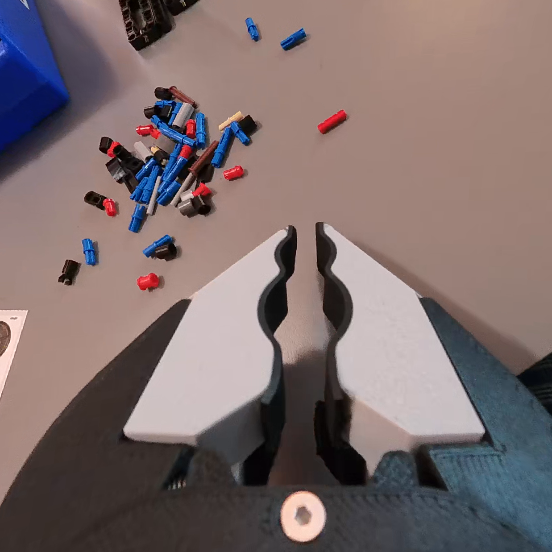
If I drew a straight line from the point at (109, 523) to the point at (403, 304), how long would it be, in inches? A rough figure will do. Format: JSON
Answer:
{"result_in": 3}
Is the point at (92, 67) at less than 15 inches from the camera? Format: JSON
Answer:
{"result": true}
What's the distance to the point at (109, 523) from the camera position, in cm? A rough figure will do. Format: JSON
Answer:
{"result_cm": 5}
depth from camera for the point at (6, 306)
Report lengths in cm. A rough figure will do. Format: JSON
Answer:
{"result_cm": 23}
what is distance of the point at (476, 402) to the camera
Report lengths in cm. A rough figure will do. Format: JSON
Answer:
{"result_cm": 7}
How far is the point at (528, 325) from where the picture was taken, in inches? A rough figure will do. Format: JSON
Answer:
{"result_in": 5}
